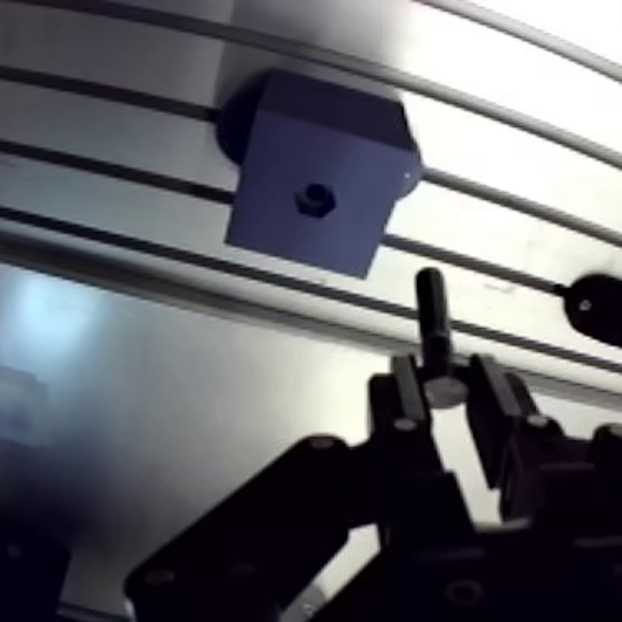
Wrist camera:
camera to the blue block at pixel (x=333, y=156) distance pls 28.3 centimeters
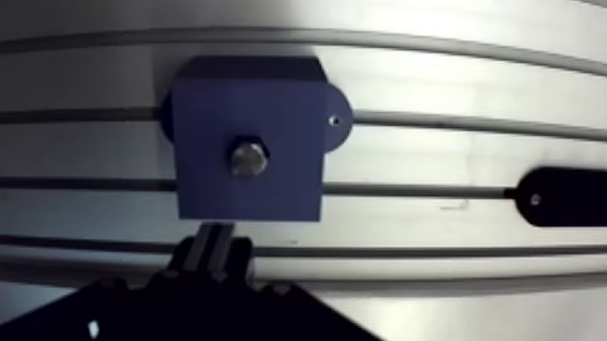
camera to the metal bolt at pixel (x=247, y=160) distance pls 22.9 centimeters
